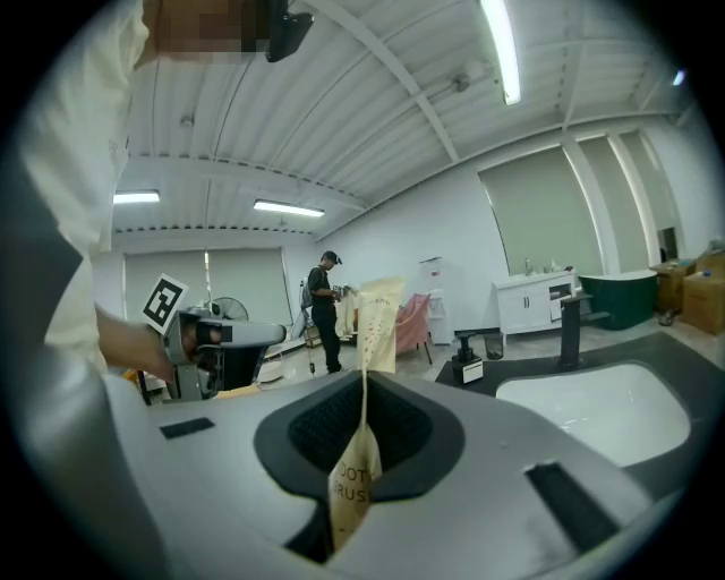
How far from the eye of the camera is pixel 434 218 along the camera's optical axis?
106.64 inches

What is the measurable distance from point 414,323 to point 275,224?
360.9 cm

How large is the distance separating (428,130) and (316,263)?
4024 millimetres

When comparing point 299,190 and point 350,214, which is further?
point 350,214

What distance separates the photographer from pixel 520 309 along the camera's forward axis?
64.91 inches

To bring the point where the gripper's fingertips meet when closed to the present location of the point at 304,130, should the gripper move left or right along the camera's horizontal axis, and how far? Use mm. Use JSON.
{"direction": "left", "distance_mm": 653}

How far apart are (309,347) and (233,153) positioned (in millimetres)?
3866

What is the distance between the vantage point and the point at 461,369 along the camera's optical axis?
1.371ft

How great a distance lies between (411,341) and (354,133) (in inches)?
104.94

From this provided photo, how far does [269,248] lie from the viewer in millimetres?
3921

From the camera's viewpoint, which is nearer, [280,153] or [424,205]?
[280,153]

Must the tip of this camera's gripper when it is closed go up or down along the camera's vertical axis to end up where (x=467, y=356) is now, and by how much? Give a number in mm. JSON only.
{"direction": "down", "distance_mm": 150}

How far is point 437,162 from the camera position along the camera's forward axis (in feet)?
7.607

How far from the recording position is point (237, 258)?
11.060ft

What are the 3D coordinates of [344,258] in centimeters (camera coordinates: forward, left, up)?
(418.2, 45.5, 65.9)

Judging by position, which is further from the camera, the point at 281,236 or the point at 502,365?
the point at 281,236

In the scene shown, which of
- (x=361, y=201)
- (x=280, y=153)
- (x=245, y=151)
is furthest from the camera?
(x=361, y=201)

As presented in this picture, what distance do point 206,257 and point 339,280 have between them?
315.2 cm

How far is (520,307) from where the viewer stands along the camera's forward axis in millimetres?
1646

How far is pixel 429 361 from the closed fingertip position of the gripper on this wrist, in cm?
227.4

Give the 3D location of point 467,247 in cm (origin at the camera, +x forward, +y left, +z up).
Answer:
(243.6, -164.7, 60.1)

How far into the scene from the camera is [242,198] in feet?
7.622

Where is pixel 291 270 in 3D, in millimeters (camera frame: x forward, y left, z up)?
(4233, 1858, 395)

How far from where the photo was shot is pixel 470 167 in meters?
2.175

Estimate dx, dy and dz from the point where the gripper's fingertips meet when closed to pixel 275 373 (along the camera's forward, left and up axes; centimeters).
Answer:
(222.0, 135.7, -132.0)

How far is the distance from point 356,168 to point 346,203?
0.765 meters

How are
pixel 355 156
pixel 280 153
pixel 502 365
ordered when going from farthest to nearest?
pixel 355 156, pixel 280 153, pixel 502 365
